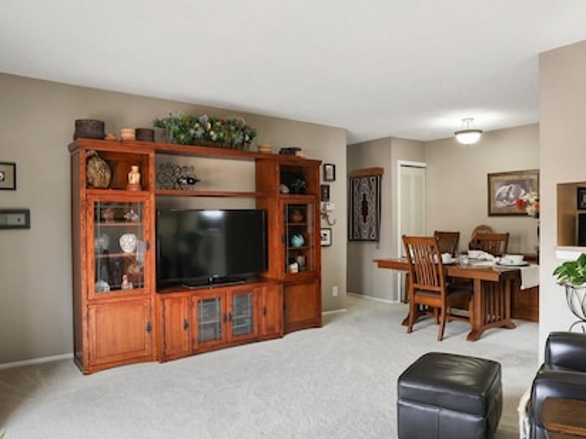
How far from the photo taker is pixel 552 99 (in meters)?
3.45

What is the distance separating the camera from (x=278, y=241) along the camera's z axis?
5.07 m

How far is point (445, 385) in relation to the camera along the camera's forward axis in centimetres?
239

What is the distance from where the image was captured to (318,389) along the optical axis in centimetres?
345

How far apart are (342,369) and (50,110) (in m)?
3.46

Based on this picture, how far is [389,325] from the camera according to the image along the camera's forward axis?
215 inches

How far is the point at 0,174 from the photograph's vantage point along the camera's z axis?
13.3 feet

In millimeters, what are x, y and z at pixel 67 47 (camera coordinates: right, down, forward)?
(-1619, -1236, 3455)

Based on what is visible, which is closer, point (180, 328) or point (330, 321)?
point (180, 328)

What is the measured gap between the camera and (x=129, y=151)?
424 cm

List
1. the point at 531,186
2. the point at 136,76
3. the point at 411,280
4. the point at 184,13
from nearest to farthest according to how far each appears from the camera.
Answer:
1. the point at 184,13
2. the point at 136,76
3. the point at 411,280
4. the point at 531,186

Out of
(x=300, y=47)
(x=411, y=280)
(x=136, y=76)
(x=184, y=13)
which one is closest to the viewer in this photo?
(x=184, y=13)

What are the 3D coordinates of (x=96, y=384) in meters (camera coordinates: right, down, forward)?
(-1.53, 1.29, 3.67)

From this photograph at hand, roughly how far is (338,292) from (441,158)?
9.10 ft

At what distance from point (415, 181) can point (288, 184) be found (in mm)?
2863

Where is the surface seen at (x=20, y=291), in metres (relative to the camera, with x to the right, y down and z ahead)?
(-2.37, 0.63, 4.15)

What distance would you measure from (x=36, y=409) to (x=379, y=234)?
5141mm

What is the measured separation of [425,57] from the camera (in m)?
3.64

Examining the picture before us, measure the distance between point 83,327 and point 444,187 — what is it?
5521 millimetres

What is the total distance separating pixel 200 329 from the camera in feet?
14.8

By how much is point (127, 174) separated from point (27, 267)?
1.17 meters

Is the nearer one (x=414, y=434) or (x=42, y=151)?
(x=414, y=434)
